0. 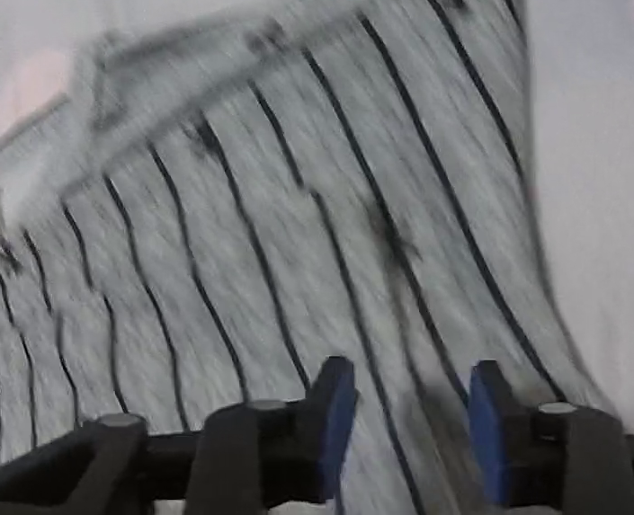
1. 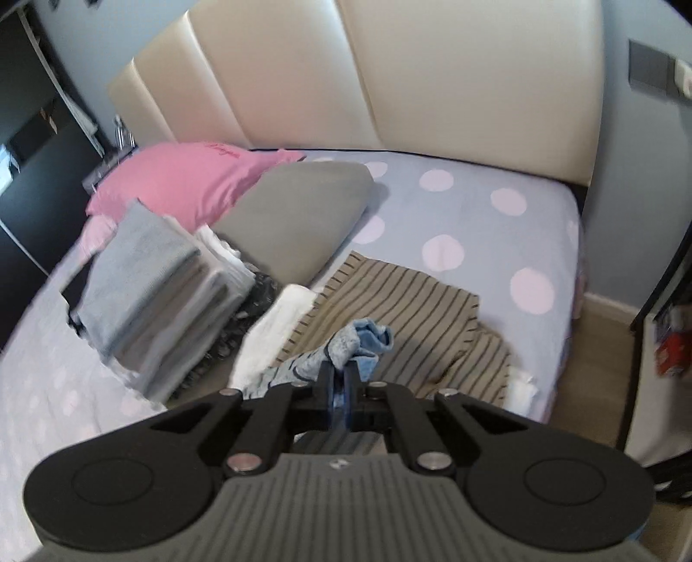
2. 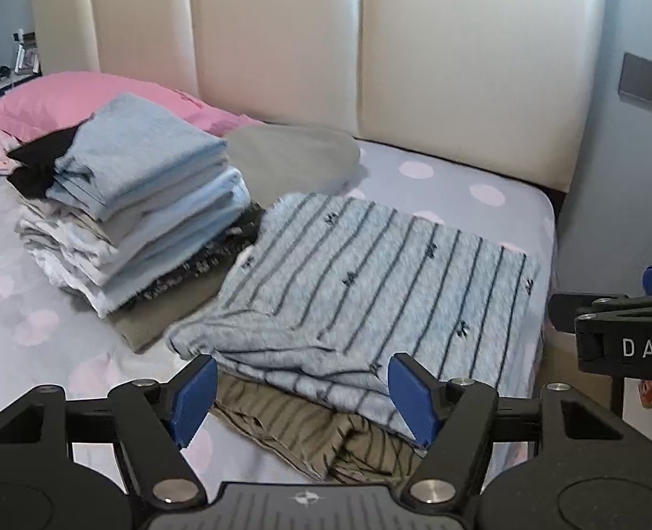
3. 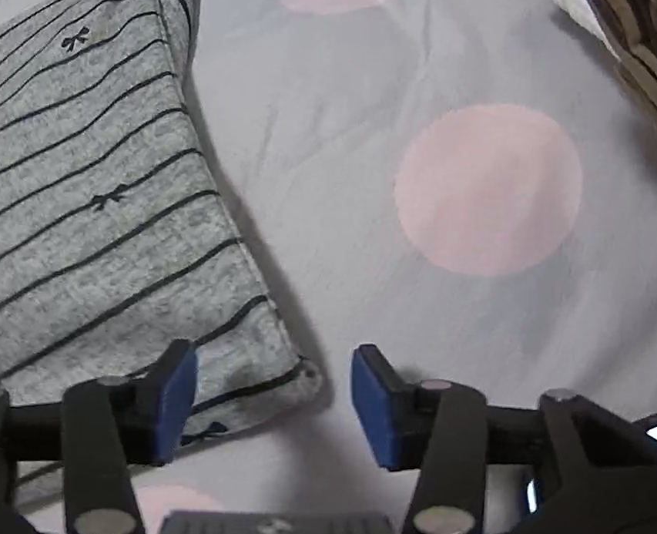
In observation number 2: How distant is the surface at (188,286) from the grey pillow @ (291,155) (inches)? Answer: 12.7 inches
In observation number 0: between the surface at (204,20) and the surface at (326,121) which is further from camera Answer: the surface at (204,20)
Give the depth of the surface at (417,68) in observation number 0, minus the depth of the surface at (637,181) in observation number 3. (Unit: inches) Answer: 2.1 inches
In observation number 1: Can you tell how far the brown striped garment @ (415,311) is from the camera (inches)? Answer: 11.7 inches
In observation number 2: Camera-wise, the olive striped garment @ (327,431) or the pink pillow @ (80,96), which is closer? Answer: the olive striped garment
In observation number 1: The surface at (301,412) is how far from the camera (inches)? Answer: 3.4 inches
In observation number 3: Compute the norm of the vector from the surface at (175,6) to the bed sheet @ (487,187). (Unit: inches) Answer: 7.5 inches
